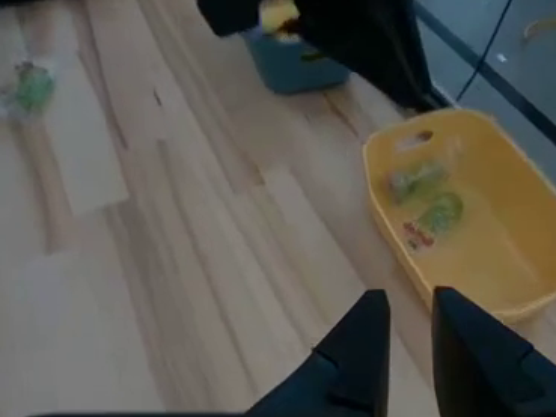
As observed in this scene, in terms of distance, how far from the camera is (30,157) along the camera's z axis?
1.371 feet

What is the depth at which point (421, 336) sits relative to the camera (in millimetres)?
301

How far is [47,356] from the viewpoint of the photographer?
0.31 meters

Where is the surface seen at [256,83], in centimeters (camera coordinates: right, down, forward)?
(-1.8, -11.5, 46.5)

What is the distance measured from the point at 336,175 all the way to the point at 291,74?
10.6 centimetres

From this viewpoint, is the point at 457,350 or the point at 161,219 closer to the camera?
the point at 457,350

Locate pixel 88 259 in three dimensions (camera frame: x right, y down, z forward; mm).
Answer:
(-127, 35, 354)

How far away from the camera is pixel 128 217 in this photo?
0.38 m

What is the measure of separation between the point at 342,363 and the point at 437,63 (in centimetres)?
193.7

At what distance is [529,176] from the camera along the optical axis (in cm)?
30.7

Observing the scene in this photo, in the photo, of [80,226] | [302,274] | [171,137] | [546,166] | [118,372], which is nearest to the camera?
[118,372]

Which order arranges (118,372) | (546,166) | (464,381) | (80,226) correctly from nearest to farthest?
(464,381) → (118,372) → (80,226) → (546,166)

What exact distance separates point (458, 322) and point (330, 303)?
24.4 cm

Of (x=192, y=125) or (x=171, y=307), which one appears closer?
(x=171, y=307)

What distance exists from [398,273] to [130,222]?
19.6 cm

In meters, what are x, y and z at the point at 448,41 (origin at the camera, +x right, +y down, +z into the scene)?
(0.684, -0.673, 1.913)

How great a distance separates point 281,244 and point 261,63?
17.4cm

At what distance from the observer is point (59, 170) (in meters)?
0.41

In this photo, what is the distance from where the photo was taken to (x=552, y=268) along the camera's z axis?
299 millimetres

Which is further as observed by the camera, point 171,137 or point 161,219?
point 171,137

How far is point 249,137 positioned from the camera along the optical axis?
42.1 cm

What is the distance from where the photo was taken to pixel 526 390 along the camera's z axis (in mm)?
57

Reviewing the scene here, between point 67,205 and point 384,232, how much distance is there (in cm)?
23.3
